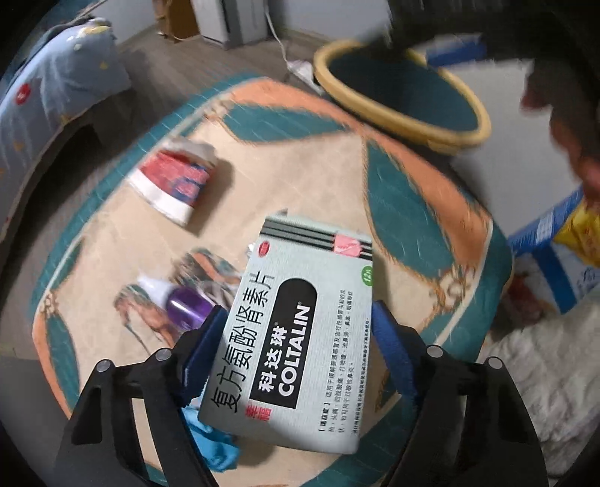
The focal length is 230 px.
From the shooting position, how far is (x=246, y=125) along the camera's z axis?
0.701 ft

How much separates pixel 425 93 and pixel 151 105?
888mm

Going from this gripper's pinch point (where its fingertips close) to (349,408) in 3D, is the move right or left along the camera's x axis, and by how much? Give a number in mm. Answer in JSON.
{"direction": "right", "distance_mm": 20}

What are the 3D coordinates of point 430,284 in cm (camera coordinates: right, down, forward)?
(9.9, 2.8, 15.6)

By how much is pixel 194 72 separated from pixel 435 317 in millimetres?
1102

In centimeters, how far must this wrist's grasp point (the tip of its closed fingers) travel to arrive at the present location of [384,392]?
9.3

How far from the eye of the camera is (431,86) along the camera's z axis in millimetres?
289

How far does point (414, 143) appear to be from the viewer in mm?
202

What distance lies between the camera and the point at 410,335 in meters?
0.083

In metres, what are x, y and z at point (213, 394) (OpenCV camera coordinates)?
(-0.036, 0.060, 0.076)

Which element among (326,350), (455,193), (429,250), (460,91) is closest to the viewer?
(326,350)

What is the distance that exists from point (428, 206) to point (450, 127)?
256 millimetres

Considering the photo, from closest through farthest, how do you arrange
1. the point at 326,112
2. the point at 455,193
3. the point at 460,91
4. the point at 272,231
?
the point at 272,231, the point at 455,193, the point at 326,112, the point at 460,91

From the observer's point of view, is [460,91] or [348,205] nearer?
[348,205]

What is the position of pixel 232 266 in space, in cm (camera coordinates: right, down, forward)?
(-5.4, 1.5, 17.5)

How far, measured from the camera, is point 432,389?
53mm

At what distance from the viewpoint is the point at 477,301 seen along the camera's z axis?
14.5cm

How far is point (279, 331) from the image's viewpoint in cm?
9.9

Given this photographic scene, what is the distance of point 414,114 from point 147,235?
48.2 centimetres

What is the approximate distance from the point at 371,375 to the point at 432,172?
192 millimetres

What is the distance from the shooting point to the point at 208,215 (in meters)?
0.189

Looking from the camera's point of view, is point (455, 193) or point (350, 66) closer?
point (455, 193)

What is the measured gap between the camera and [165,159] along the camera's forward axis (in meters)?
0.187

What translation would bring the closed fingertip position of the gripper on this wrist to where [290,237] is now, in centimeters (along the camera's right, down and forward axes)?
(-0.6, -4.1, 0.7)

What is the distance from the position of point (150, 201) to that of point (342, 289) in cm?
18.2

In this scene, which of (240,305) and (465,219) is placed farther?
(465,219)

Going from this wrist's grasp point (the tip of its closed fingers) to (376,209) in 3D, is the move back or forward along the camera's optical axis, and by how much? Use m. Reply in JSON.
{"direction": "forward", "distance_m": 0.050}
